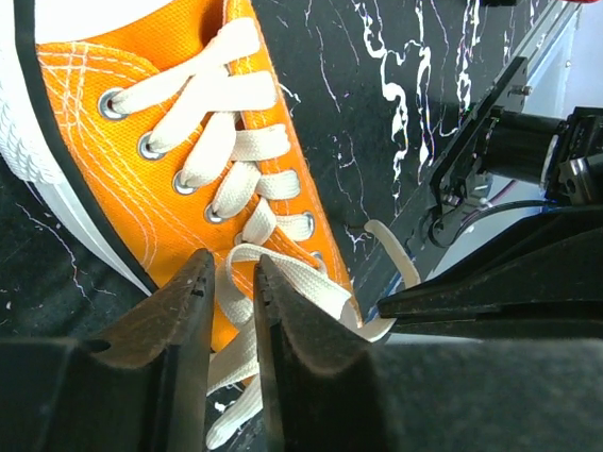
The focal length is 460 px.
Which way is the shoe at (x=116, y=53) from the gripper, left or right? Left.
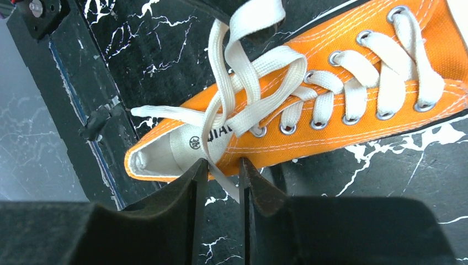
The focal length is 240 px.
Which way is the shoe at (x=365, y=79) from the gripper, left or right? Right.
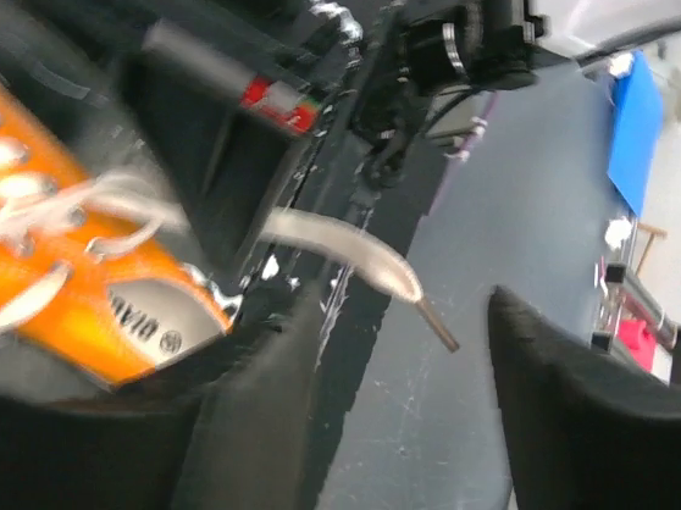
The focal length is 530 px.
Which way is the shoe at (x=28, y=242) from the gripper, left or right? Left.
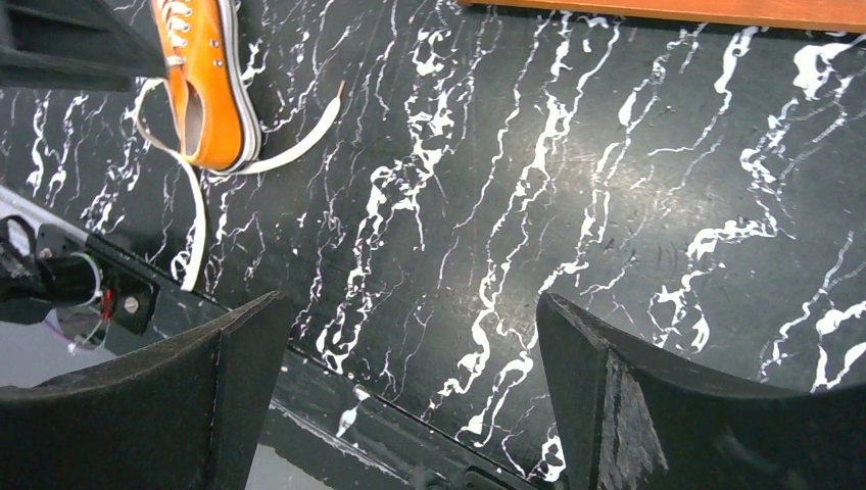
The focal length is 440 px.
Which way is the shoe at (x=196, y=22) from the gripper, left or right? Left.
